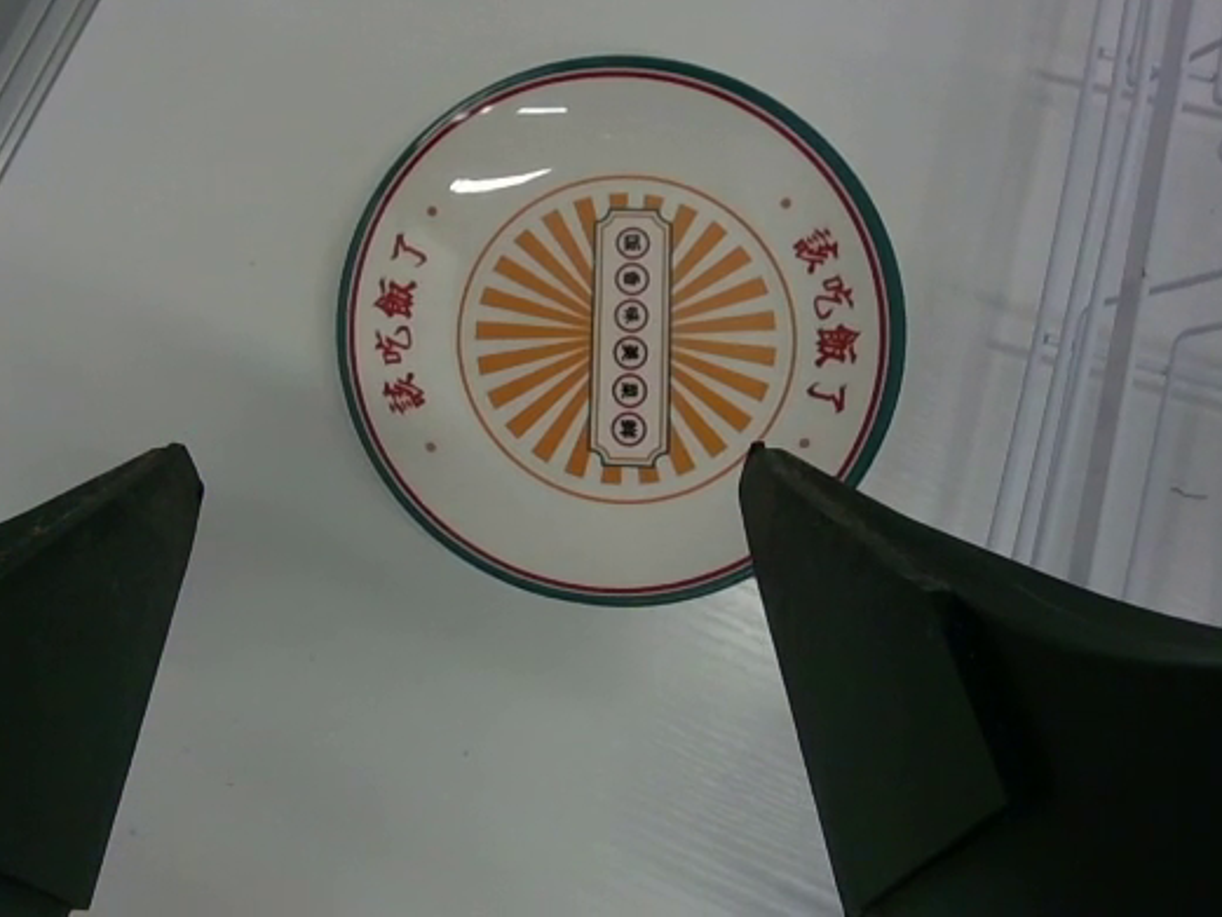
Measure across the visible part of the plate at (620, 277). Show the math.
True span: about 20.1 cm
Edge pixels: (408, 508), (825, 144)
Span in pixels = sqrt((825 - 408)^2 + (508 - 144)^2) = 554 px
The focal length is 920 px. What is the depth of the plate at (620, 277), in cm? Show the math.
Depth = focal length * true span / span in pixels = 920 * 20.1 / 554 = 33.4 cm
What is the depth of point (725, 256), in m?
0.345
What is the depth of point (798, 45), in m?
0.366
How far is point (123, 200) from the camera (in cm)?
37.9
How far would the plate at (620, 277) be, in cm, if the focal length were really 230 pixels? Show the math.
Depth = focal length * true span / span in pixels = 230 * 20.1 / 554 = 8.3 cm
